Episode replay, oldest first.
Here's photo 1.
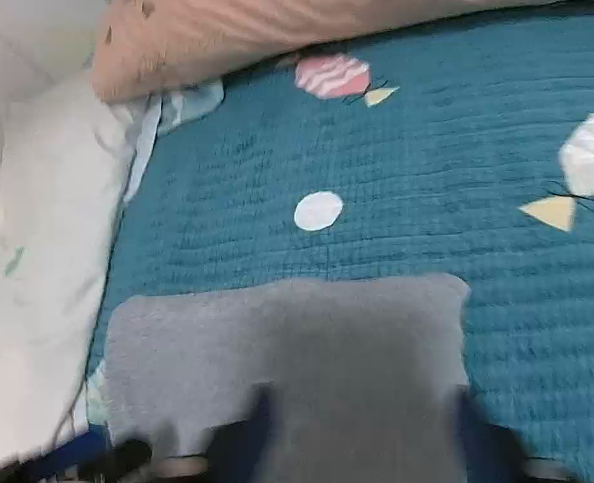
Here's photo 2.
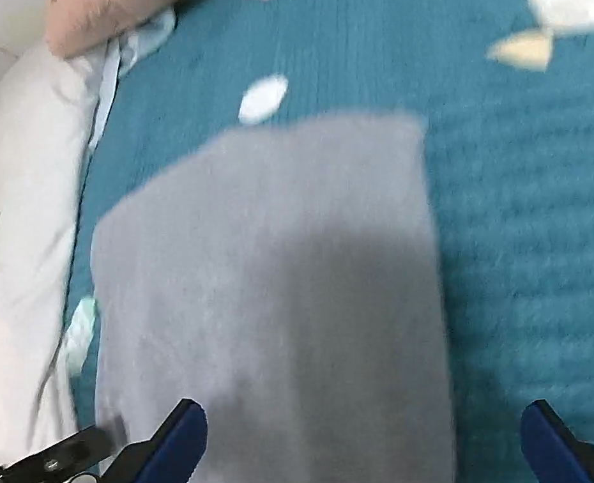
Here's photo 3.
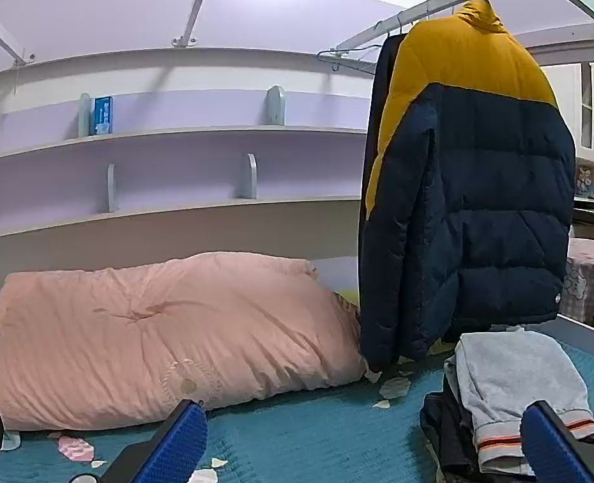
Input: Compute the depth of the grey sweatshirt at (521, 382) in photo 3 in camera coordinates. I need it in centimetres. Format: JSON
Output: {"answer_cm": 55.9}
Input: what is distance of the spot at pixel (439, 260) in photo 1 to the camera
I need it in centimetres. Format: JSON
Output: {"answer_cm": 26.3}
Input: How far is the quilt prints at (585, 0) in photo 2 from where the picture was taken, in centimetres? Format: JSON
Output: {"answer_cm": 16.7}
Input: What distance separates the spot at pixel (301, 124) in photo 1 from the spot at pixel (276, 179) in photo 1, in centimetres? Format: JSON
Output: {"answer_cm": 6.9}
